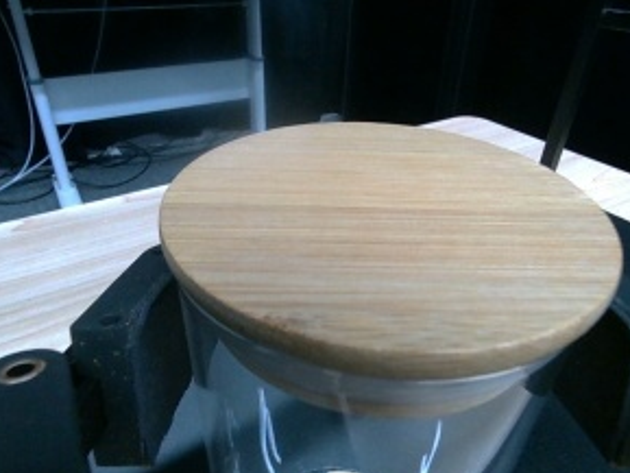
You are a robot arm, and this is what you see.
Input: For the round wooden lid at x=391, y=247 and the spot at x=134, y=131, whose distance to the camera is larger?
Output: the spot at x=134, y=131
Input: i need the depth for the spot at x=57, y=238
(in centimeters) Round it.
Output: roughly 31 cm
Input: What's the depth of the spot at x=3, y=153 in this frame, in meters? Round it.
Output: roughly 1.75 m
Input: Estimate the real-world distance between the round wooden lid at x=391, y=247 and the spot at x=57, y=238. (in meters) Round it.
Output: roughly 0.30 m
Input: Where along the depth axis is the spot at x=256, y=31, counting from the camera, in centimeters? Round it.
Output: roughly 187 cm
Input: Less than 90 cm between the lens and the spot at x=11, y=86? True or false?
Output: false
